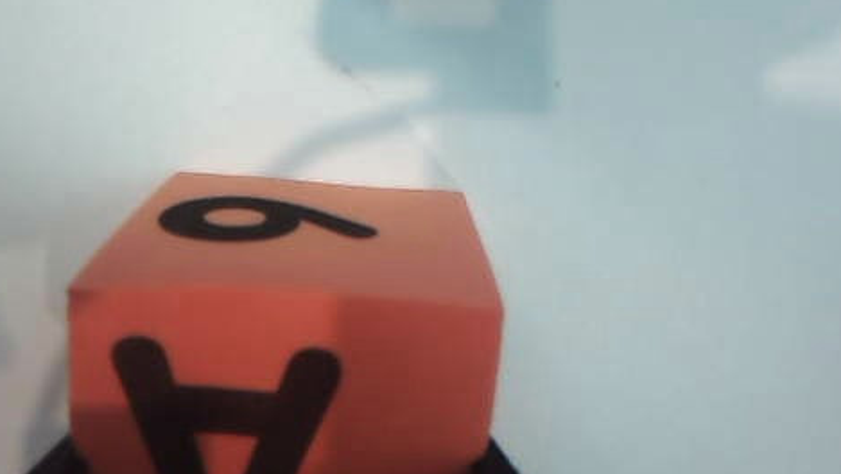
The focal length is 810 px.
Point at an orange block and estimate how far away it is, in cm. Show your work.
Pixel: (286, 342)
Endpoints: (70, 377), (495, 377)
Apparent span = 495 - 70 = 425 px
Actual span ≈ 4.8 cm
Depth = focal length · actual span / apparent span = 810 · 4.8 / 425 = 9.1 cm
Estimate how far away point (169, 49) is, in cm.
13.7
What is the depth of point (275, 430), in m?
0.09
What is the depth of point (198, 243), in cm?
10.7
